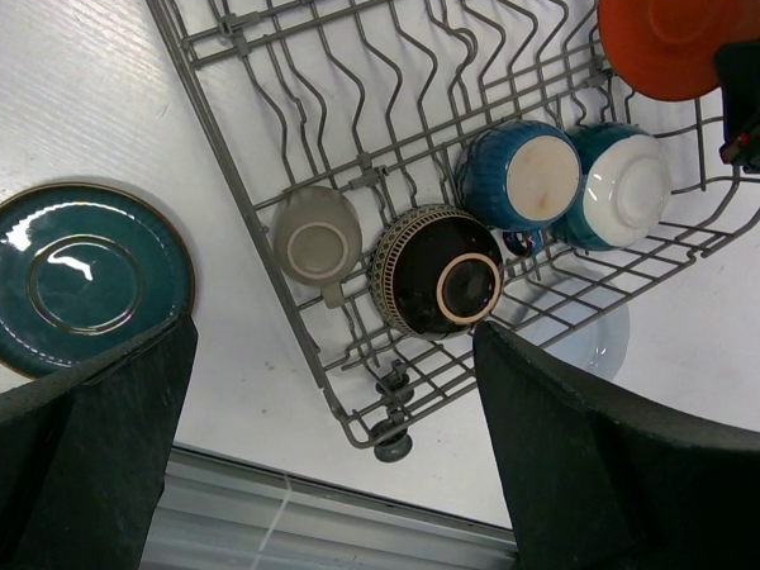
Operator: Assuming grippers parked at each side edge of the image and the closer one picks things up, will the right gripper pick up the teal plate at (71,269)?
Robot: no
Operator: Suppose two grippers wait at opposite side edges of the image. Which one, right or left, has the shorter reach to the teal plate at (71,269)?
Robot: left
